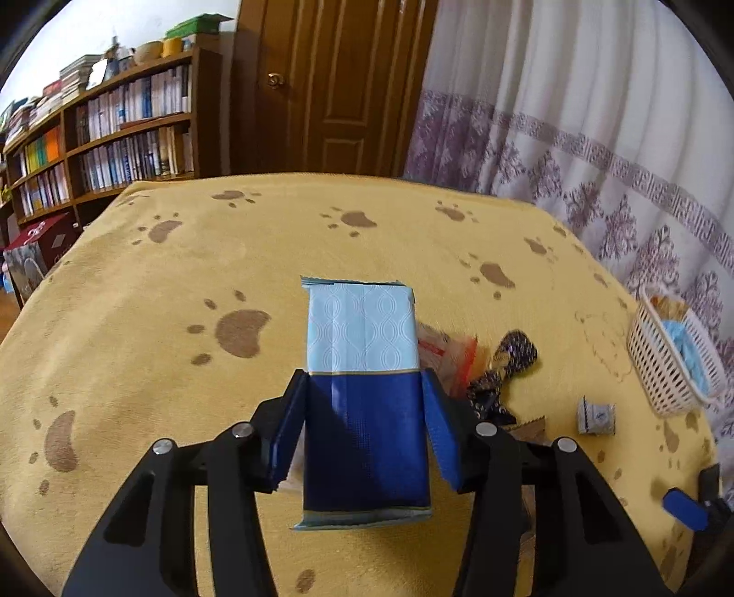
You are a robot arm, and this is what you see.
**Question:** How far does the spot at pixel (179, 259) lie from the point of view of this shot (cm)? Just the number.
**Answer:** 21.7

**Question:** Who's closer to the camera, the packet at pixel (361, 366) or the spot at pixel (571, 422)?
**Answer:** packet at pixel (361, 366)

**Question:** Estimate how far from the lens the spot at pixel (314, 208) is. Use cm. Just the number.
**Answer:** 32.4

**Question:** Depth estimate for the spot at pixel (544, 230), please. Use cm. Just the number.
**Answer:** 40.2

**Question:** Which would the camera see as farther away: the spot at pixel (285, 338) or the spot at pixel (593, 337)?
**Answer:** spot at pixel (593, 337)

**Question:** please estimate depth for the spot at pixel (413, 384)
Use cm. Just the number.
**Answer:** 11.6

**Question:** Find the distance between the spot at pixel (413, 384) and the packet at pixel (361, 366). Use cm. Just the number.
**Answer:** 2.4

